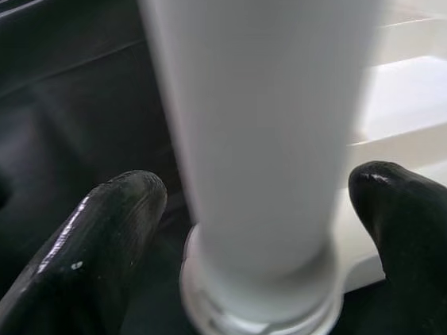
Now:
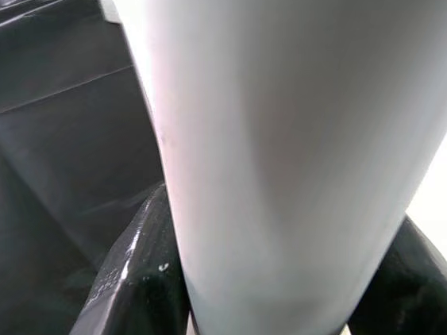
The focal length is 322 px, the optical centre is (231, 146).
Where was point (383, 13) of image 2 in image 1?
out of view
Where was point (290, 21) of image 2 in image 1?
out of view
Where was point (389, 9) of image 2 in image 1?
out of view
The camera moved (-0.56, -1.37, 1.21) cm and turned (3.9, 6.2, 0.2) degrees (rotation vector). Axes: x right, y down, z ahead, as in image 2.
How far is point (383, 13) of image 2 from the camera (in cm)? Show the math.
In image 1: out of view, so can't triangulate
Estimated depth ≈ 3.8 cm
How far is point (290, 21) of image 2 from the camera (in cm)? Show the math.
In image 1: out of view, so can't triangulate
Estimated depth ≈ 3.8 cm
